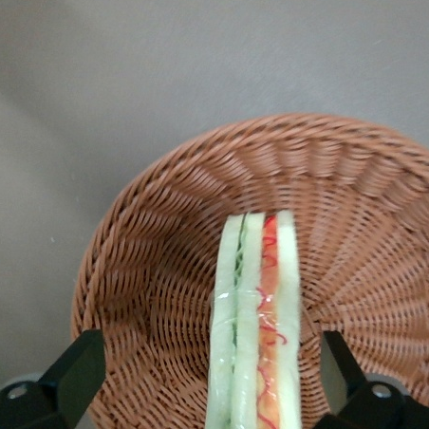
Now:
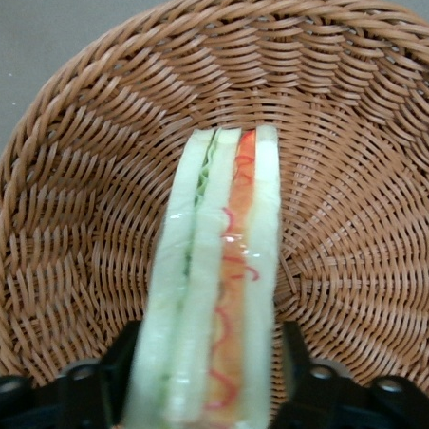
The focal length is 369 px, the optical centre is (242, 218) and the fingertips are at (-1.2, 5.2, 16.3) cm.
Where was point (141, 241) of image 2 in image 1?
[190, 302]
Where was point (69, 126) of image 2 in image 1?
[134, 226]
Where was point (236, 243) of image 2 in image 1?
[269, 318]
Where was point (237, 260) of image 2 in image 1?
[270, 329]
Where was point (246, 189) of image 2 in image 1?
[273, 271]
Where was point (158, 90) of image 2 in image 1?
[198, 188]
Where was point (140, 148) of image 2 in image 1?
[184, 229]
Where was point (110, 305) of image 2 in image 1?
[167, 354]
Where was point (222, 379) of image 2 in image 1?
[267, 421]
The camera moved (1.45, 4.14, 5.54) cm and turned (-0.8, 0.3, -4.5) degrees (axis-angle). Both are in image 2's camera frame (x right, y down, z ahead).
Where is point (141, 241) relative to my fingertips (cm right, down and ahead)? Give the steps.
Match in image 1: (190, 302)
Lens distortion: small
Without the rotation = (190, 302) rotated by (0.8, -0.3, 4.5) degrees = (182, 292)
Disparity in y = 292 - 241 = 51 px
Pixels from centre = 292 - 218 = 74 px
Depth = (focal length * move down - pixels from centre * move ahead) / disparity = (369 * 4.14 - 74 * 5.54) / 51 = (1527.66 - 409.96) / 51 = 1117.7 / 51 = 21.9 cm
Right of the camera = (x - centre x) * depth / focal length = (141 - 242) * 21.9 / 369 = -6.0 cm
Down from the camera = (y - centre y) * depth / focal length = (241 - 218) * 21.9 / 369 = 1.4 cm
Offset = (right, down, depth) - fingertips = (-6.0, 1.4, 21.9) - (-1.2, 5.2, 16.3) = (-4.8, -3.8, 5.6) cm
Between the fingers? no
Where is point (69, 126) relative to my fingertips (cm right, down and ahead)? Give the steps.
Match in image 1: (134, 226)
Lens distortion: small
Without the rotation = (134, 226) rotated by (0.8, -0.3, 4.5) degrees = (132, 212)
Disparity in y = 212 - 126 = 86 px
Pixels from centre = 212 - 218 = -6 px
Depth = (focal length * move down - pixels from centre * move ahead) / disparity = (369 * 4.14 - (-6) * 5.54) / 86 = (1527.66 - (-33.24)) / 86 = 1560.9 / 86 = 18.2 cm
Right of the camera = (x - centre x) * depth / focal length = (69 - 242) * 18.2 / 369 = -8.5 cm
Down from the camera = (y - centre y) * depth / focal length = (126 - 218) * 18.2 / 369 = -4.5 cm
Offset = (right, down, depth) - fingertips = (-8.5, -4.5, 18.2) - (-1.2, 5.2, 16.3) = (-7.3, -9.7, 1.9) cm
Between the fingers? no
